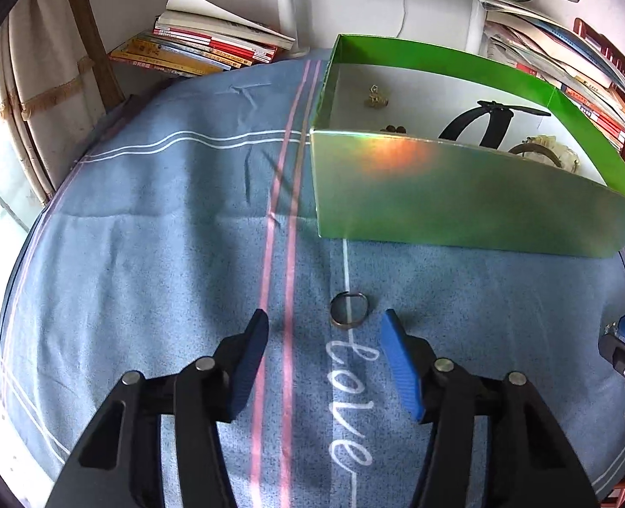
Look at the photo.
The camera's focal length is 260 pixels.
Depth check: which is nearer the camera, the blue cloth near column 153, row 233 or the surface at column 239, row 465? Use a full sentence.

Comparing how far the blue cloth near column 153, row 233 and the surface at column 239, row 465 are from the camera, the nearer is the surface at column 239, row 465.

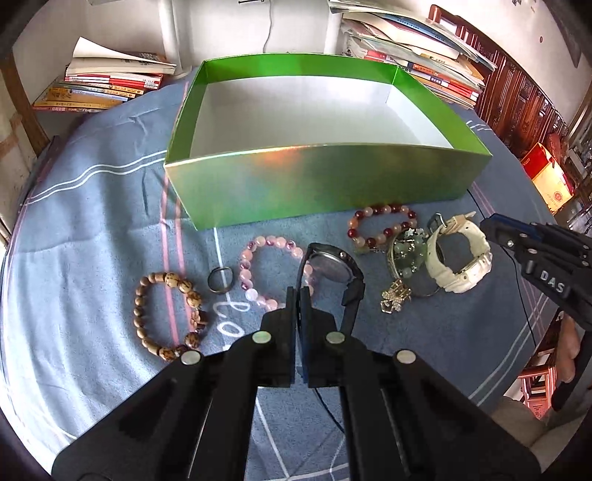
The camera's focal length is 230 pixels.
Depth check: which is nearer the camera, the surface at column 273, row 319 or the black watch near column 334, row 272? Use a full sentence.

Comparing how far the surface at column 273, row 319 and the black watch near column 334, row 272 are from the camera, the nearer is the surface at column 273, row 319.

